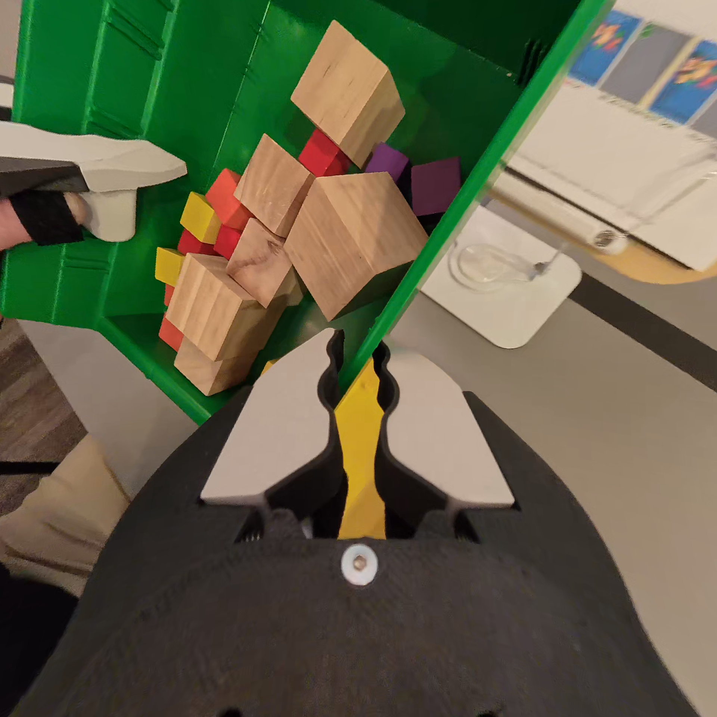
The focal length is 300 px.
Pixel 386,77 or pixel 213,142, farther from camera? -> pixel 213,142
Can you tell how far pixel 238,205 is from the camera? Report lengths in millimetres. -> 195
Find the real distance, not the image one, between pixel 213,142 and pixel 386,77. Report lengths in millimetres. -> 135
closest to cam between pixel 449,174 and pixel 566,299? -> pixel 449,174
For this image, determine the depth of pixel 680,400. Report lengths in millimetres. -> 344
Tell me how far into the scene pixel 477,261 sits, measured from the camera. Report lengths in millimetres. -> 418
